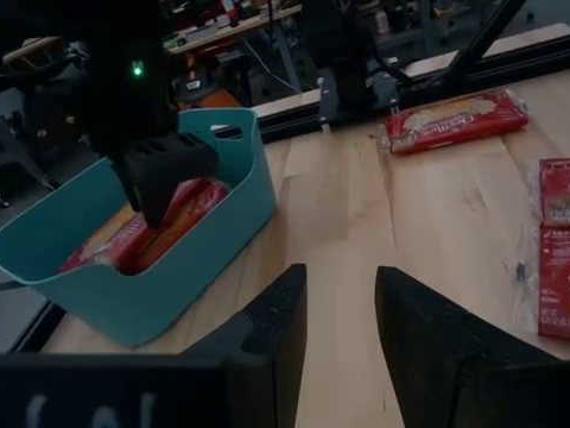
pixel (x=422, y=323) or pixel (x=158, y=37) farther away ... pixel (x=158, y=37)
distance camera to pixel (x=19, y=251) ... 0.402m
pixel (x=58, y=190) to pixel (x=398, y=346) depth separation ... 0.355m
